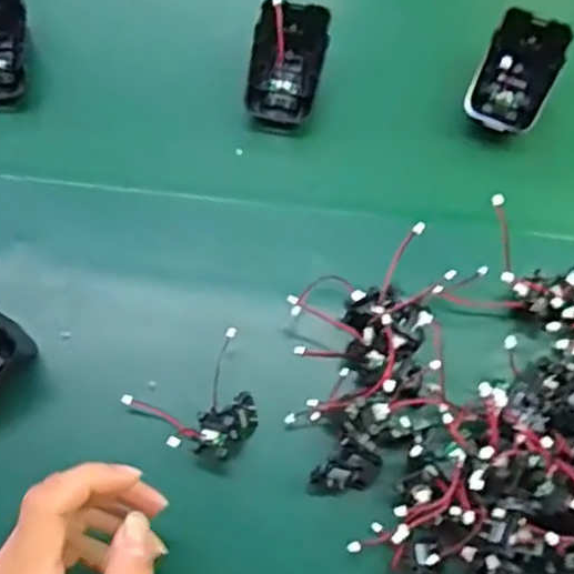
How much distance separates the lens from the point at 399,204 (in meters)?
0.518

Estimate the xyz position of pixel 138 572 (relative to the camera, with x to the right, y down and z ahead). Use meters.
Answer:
(-0.065, 0.124, 0.323)

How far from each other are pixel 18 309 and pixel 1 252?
0.116ft

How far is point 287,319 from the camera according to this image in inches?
18.08

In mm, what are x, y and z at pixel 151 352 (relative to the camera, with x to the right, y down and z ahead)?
(-78, 38, 435)

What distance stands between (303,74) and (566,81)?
1.484 ft

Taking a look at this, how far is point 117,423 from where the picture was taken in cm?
43.2

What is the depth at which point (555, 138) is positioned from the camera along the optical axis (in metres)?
0.868

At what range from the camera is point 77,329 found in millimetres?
432

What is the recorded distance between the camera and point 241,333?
451 millimetres

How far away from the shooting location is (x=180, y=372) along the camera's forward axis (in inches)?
17.21

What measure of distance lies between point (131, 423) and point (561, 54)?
0.327m

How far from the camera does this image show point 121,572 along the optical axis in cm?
32.1

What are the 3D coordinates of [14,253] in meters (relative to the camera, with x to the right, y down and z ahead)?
(-0.158, -0.018, 0.442)

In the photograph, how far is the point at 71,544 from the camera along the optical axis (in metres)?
0.365

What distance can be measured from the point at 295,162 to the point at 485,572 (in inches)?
10.47

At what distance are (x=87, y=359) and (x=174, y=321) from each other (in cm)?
5.4
